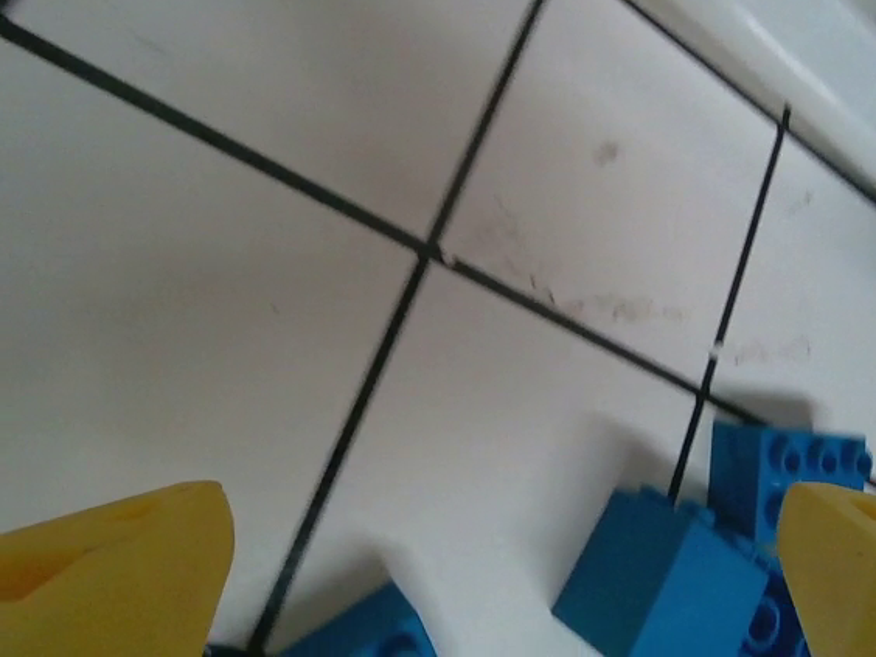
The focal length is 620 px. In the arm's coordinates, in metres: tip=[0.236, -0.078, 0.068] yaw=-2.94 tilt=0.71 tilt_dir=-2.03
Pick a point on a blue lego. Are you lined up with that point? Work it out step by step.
Blue lego: at (651, 587)
Spot straight below the gripper: (383, 448)
Gap right in the picture: about 0.058 m
Gap up in the picture: about -0.033 m
Picture right, in the arm's axes = (cos(yaw), sin(yaw)) = (cos(-2.94), sin(-2.94)) = (-0.980, -0.200)
Picture up, in the arm's axes = (-sin(yaw), cos(yaw)) = (0.200, -0.980)
Move = gap right * picture right + gap up * picture up = 0.058 * (-0.980, -0.200) + (-0.033) * (0.200, -0.980) = (-0.063, 0.021) m
Target = tip + move = (0.236, -0.078) + (-0.063, 0.021) = (0.173, -0.057) m
Length of the move = sqrt((-0.063)^2 + 0.021^2) = 0.066 m
Lined up (within 0.02 m)? 0.066 >= 0.02, so no
